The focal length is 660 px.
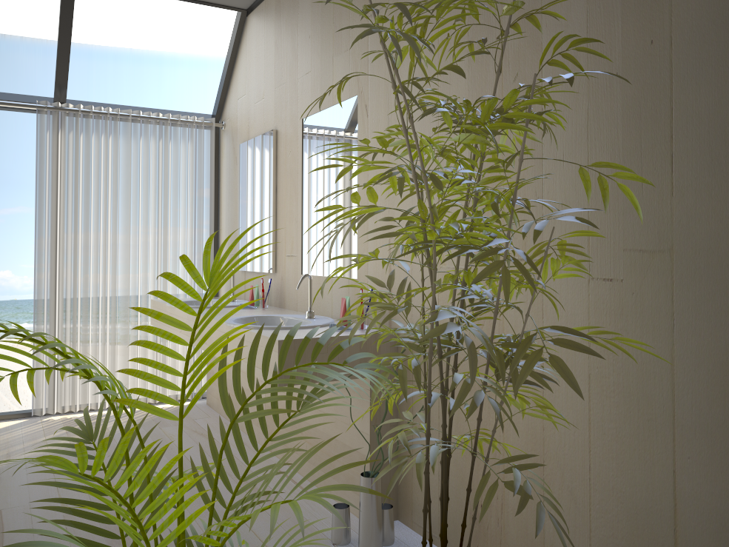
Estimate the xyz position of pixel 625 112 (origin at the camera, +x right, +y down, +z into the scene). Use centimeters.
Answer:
(70, -43, 172)

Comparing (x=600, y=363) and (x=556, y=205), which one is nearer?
(x=600, y=363)

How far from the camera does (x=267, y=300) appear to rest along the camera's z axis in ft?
12.7

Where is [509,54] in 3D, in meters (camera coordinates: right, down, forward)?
(0.48, -0.72, 2.11)

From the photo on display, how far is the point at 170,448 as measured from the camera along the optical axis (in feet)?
12.3

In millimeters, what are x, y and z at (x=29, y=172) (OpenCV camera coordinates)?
(-6898, -2093, 13448)

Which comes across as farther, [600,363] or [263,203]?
[263,203]

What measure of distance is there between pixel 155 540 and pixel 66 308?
3557mm

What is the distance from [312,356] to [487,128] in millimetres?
558

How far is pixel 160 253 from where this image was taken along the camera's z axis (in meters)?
4.73

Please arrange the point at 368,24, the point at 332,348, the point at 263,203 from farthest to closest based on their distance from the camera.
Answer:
the point at 263,203
the point at 332,348
the point at 368,24

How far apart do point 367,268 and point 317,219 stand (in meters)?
0.61

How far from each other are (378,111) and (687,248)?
1.61m

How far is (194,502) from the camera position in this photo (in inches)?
117

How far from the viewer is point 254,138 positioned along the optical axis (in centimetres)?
422

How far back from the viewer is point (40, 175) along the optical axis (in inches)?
170

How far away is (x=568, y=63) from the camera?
1.89m

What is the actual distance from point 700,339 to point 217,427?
326cm

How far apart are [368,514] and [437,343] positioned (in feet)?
3.79

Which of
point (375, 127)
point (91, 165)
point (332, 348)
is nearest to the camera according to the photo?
point (332, 348)

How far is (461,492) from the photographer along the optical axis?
2385 millimetres

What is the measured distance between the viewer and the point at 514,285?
1.66 m

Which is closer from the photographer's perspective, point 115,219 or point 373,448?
point 373,448
